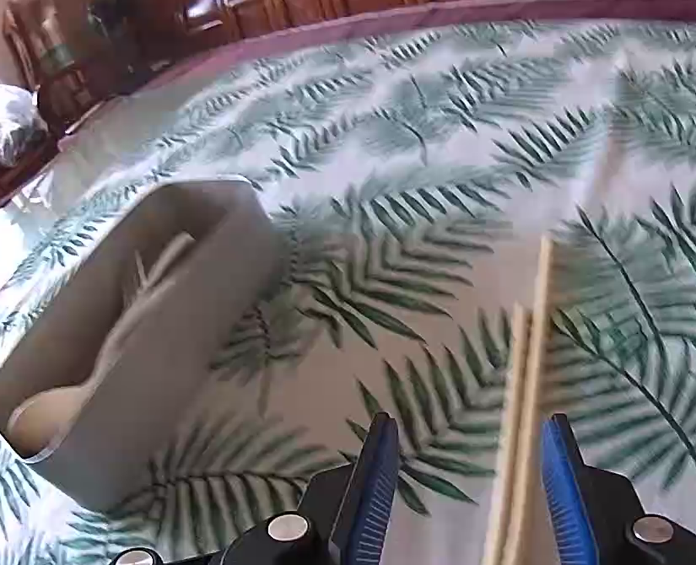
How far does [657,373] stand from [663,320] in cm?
3.0

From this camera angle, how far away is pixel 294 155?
1.463 ft

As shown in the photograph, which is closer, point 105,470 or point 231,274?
point 105,470

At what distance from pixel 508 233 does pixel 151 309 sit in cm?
19.4

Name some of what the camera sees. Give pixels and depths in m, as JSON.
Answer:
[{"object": "chopsticks", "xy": [522, 409], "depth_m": 0.197}, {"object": "tray", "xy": [176, 341], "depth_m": 0.265}]

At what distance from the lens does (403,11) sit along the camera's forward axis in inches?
46.28

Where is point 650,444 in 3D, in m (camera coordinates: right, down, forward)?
(0.110, 0.061, 0.163)

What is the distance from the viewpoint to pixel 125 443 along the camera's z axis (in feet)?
0.780

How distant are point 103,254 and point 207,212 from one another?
0.083m

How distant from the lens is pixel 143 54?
1.829 metres

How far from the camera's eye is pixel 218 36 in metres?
1.668

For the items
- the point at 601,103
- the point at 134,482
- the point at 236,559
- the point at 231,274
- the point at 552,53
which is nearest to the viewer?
the point at 236,559

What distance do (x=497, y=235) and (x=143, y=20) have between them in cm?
208.7

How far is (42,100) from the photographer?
1.565 metres

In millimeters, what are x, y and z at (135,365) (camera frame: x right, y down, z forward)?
(-108, 39, 243)

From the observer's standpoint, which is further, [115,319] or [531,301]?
[115,319]

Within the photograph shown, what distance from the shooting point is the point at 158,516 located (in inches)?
8.86

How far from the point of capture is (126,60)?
1730mm
